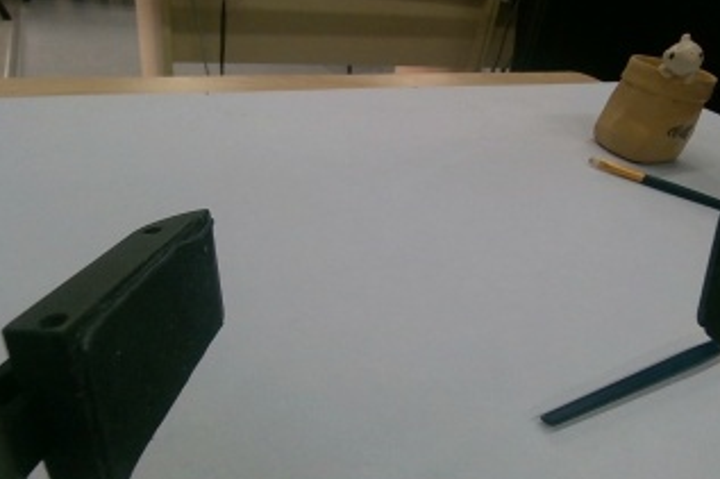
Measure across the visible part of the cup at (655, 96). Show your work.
True size ≈ 7.2 cm
Edges: (621, 78), (697, 119)
Apparent size = √((697 - 621)² + (119 - 78)²) = 86 px
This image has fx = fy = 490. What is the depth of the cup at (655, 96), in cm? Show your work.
Depth = focal length · true size / apparent size = 490 · 7.2 / 86 = 41.0 cm
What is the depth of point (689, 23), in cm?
106.2
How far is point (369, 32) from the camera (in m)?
1.737
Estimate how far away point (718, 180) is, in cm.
43.3
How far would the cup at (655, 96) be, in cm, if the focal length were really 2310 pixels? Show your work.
Depth = focal length · true size / apparent size = 2310 · 7.2 / 86 = 193.4 cm
